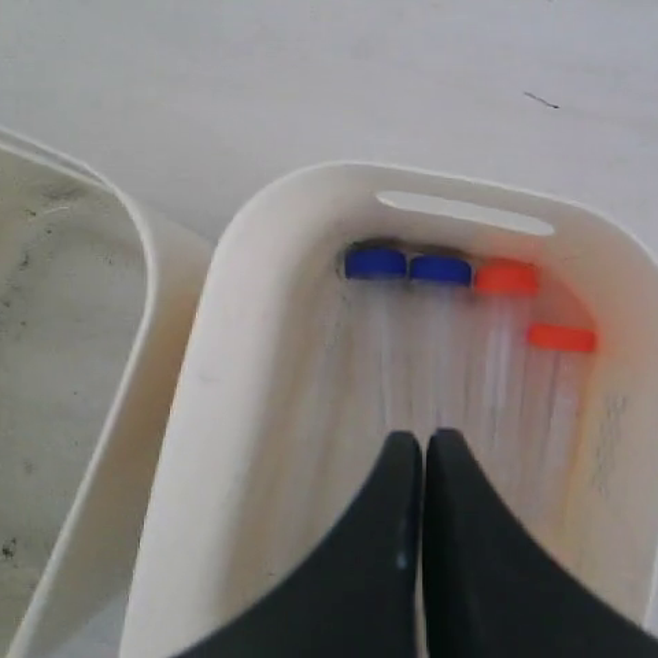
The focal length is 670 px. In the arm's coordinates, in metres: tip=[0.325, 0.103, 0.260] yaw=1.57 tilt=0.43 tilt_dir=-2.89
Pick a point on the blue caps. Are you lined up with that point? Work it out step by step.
Blue caps: pixel (373, 262)
Going straight down, the gripper lands at: (470, 386)
Gap right in the image ≈ -0.053 m
Gap up in the image ≈ 0.067 m
Image right, in the arm's axes = (cos(yaw), sin(yaw)) = (cos(1.57), sin(1.57)) = (0.001, 1.000)
Image up, in the arm's axes = (-sin(yaw), cos(yaw)) = (-1.000, 0.001)
Move = gap right * image right + gap up * image up = -0.053 * (0.001, 1.000) + 0.067 * (-1.000, 0.001) = (-0.067, -0.053) m
New position = tip + move = (0.325, 0.103) + (-0.067, -0.053) = (0.258, 0.050) m
Distance to move = sqrt((-0.067)^2 + (-0.053)^2) = 0.085 m
Lined up (within 0.02 m)? 0.085 >= 0.02, so no
